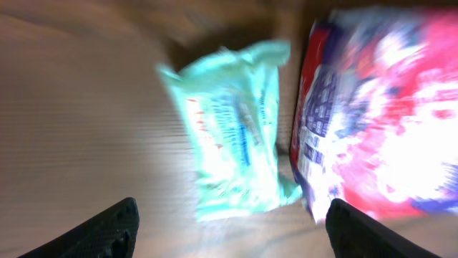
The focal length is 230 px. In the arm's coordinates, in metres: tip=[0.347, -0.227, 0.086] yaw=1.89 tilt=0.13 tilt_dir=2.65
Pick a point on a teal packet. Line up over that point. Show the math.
Teal packet: pixel (232, 136)
Where the gripper would land: (220, 148)
Error right in the image ≈ 0.007 m
Error up in the image ≈ 0.009 m
Image right, in the arm's axes = (cos(yaw), sin(yaw)) = (cos(1.89), sin(1.89)) = (-0.314, 0.949)
Image up, in the arm's axes = (-sin(yaw), cos(yaw)) = (-0.949, -0.314)
Move = error right × image right + error up × image up = 0.007 × (-0.314, 0.949) + 0.009 × (-0.949, -0.314) = (-0.011, 0.004) m
Goal = tip + move = (0.347, -0.227) + (-0.011, 0.004) = (0.336, -0.223) m
Length of the move = √((-0.011)² + 0.004²) = 0.012 m
Lined up already (within 0.02 m)? 0.012 < 0.02, so yes
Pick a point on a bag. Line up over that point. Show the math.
Bag: pixel (379, 122)
Where the gripper would land: (220, 148)
Error right in the image ≈ 0.082 m
Error up in the image ≈ 0.026 m
Image right, in the arm's axes = (cos(yaw), sin(yaw)) = (cos(1.89), sin(1.89)) = (-0.314, 0.949)
Image up, in the arm's axes = (-sin(yaw), cos(yaw)) = (-0.949, -0.314)
Move = error right × image right + error up × image up = 0.082 × (-0.314, 0.949) + 0.026 × (-0.949, -0.314) = (-0.050, 0.070) m
Goal = tip + move = (0.347, -0.227) + (-0.050, 0.070) = (0.297, -0.157) m
Length of the move = √((-0.050)² + 0.070²) = 0.086 m
Lined up already (within 0.02 m)? 0.086 ≥ 0.02, so no
